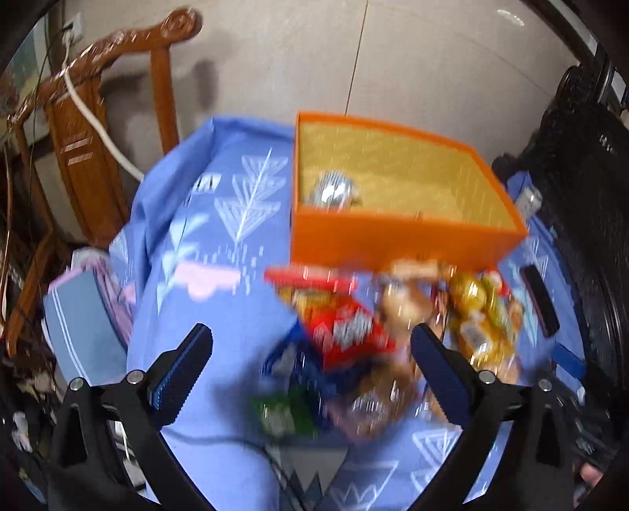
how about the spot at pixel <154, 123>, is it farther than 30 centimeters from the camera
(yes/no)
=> yes
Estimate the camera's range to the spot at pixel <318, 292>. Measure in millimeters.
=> about 242 millimeters
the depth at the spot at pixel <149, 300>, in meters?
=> about 0.309 meters
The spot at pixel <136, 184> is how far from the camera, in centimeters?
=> about 57.6 centimeters
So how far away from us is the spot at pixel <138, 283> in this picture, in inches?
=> about 13.9 inches
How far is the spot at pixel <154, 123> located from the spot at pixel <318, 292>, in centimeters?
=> about 56.0 centimeters
